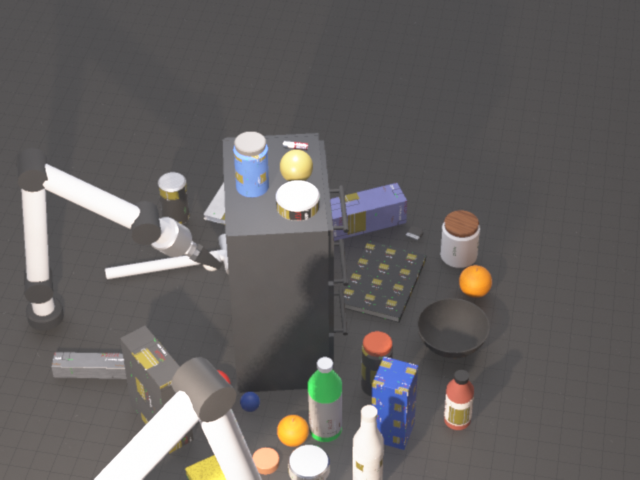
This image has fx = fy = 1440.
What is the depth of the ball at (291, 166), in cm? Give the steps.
True span ≈ 6.3 cm
Endpoints: (280, 166), (312, 166)
Span in the image = 312 − 280 = 32 px
Depth = focal length × true span ÷ span in the image = 1440 × 6.3 ÷ 32 = 283.5 cm
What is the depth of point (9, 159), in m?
3.649
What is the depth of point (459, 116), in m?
3.754
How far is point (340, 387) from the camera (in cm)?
292.2
